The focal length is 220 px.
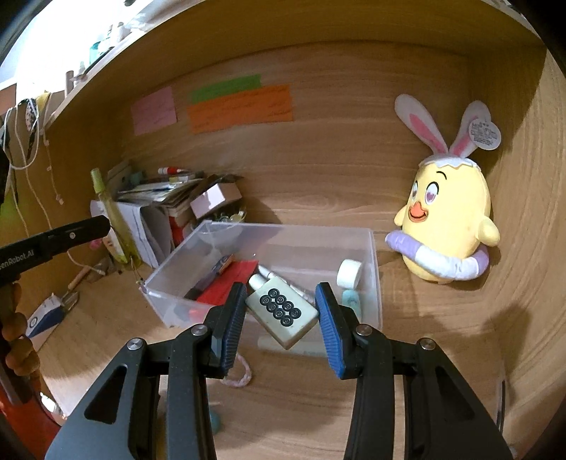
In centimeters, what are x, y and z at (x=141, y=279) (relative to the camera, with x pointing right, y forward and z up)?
(-26.3, 35.3, -8.3)

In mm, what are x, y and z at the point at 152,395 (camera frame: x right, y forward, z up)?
(-44, 51, -56)

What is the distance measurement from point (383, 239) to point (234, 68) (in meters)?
0.42

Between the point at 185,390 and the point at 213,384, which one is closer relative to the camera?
the point at 185,390

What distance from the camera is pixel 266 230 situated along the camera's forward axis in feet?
1.03

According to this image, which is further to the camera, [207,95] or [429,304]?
[207,95]

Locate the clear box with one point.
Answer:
(371,255)

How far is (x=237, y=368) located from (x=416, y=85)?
1.525 ft

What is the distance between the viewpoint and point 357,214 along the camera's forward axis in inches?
15.20

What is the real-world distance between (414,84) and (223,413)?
501 mm

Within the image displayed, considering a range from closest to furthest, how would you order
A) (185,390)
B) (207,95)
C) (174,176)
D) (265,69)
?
(185,390) < (265,69) < (207,95) < (174,176)

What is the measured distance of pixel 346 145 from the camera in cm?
32.7

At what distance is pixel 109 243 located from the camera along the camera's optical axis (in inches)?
14.27

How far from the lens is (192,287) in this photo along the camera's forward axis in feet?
0.93

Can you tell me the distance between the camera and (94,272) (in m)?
0.37

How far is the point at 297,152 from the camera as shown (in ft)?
1.17

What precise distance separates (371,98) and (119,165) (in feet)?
1.81

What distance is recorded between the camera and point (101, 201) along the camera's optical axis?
0.977 feet
